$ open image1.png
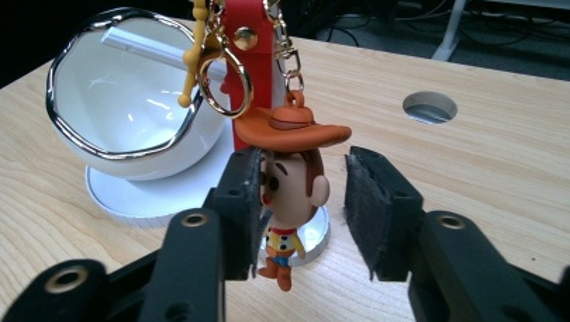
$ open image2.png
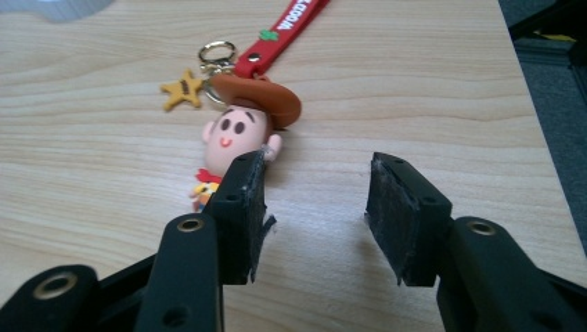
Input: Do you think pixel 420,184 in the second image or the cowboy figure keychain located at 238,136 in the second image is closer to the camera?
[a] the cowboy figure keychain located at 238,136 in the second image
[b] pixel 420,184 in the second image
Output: [b]
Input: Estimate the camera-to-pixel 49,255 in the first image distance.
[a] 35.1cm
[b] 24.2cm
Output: [b]
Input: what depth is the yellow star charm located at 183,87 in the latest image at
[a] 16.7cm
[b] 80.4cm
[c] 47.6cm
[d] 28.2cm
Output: [a]
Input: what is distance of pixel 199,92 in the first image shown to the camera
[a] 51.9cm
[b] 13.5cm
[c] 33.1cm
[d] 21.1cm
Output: [d]
